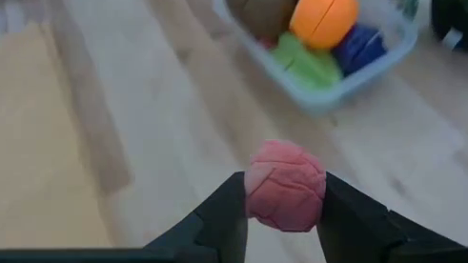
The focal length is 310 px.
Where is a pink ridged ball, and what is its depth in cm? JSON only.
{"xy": [285, 186], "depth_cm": 9.0}
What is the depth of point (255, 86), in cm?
31.2
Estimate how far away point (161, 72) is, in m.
0.337
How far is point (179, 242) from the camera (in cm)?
6.0
